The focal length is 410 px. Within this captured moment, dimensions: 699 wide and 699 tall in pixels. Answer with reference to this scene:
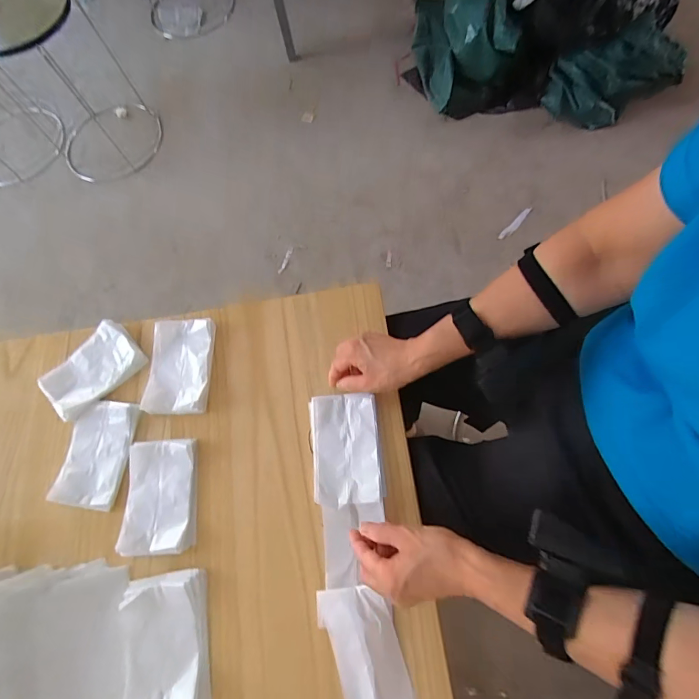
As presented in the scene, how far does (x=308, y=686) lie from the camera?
456 mm

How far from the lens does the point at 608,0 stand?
100.6 cm

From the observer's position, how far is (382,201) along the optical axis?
1131 millimetres

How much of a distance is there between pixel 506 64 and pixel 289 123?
0.636 m

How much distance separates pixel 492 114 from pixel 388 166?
0.393 m

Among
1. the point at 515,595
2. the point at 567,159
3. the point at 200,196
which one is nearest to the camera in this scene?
the point at 515,595

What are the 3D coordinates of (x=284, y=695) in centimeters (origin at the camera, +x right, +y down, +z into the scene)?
(-6.9, 36.2, 44.9)

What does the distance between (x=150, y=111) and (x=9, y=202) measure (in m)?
0.511

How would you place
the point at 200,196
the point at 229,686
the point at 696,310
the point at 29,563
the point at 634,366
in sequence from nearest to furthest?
the point at 696,310 → the point at 634,366 → the point at 229,686 → the point at 29,563 → the point at 200,196

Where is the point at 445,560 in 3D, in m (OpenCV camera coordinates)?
(0.083, 0.182, 0.366)

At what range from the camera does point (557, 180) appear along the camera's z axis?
44.16 inches

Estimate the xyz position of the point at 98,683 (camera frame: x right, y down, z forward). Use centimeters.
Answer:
(-26.2, 34.8, 44.4)

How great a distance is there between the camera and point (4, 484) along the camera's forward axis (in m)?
0.547

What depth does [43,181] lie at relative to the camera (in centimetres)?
122.3

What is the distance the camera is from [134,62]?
1.339 meters

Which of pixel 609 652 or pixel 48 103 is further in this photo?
pixel 48 103

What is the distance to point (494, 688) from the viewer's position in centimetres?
82.3

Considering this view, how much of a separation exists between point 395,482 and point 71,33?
1490 mm

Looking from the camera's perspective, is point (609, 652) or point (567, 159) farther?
point (567, 159)

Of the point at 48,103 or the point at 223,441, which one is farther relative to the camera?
the point at 48,103

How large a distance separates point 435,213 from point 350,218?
0.774 ft

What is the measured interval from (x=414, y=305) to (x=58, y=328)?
1036mm

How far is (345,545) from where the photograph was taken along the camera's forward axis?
476mm
